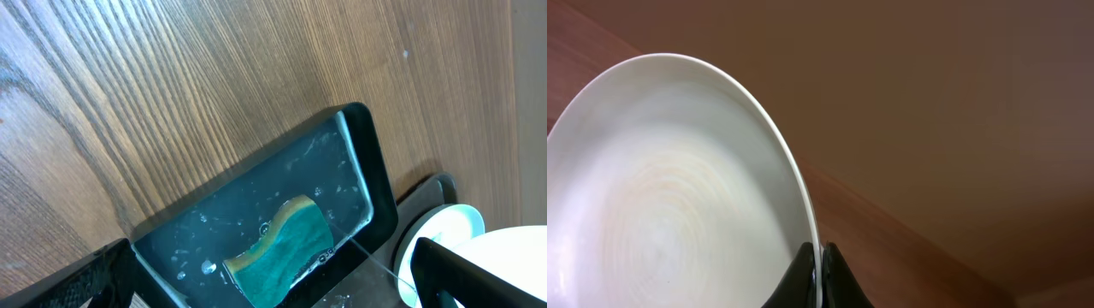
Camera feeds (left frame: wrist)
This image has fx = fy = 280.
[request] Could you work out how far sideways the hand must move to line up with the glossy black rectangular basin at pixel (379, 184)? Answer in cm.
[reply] Maybe 12.7 cm right.
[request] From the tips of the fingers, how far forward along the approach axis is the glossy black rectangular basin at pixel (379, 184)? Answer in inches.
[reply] Roughly 8.5 in ahead of the tips.
